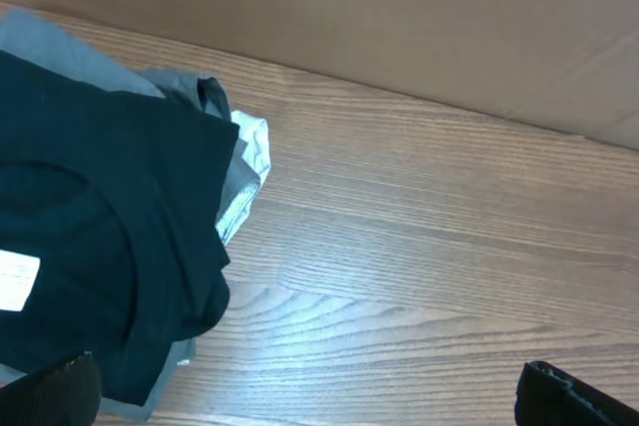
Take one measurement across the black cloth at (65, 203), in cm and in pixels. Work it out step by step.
True span ≈ 19.6 cm
Edges: (16, 368), (100, 90)
Apparent span = sqrt((100 - 16)^2 + (368 - 90)^2) = 290 px
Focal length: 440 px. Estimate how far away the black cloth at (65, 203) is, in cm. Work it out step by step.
Depth = focal length * true span / apparent span = 440 * 19.6 / 290 = 29.7 cm
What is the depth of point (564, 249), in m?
0.537
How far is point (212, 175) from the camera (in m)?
0.322
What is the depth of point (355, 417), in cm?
42.9
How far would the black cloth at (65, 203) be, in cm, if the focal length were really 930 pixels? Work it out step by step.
Depth = focal length * true span / apparent span = 930 * 19.6 / 290 = 62.9 cm
